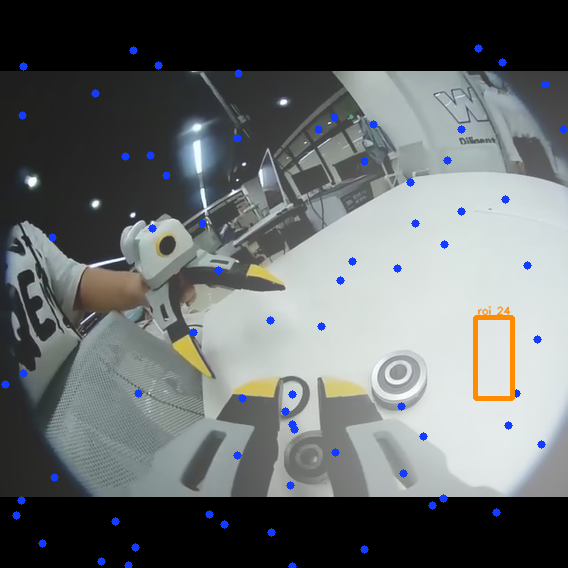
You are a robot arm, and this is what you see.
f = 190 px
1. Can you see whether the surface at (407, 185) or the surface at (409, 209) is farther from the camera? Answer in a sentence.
The surface at (407, 185) is the farther one.
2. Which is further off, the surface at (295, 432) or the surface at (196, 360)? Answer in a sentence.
The surface at (196, 360), it's more distant.
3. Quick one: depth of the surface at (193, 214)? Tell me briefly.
Approximately 4.374 m.
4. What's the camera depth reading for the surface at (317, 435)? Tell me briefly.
Somewhere near 0.096 m.
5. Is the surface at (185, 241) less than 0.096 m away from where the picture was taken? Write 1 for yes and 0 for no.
0
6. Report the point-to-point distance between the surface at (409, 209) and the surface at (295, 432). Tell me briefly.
Straight line: 0.520 m.
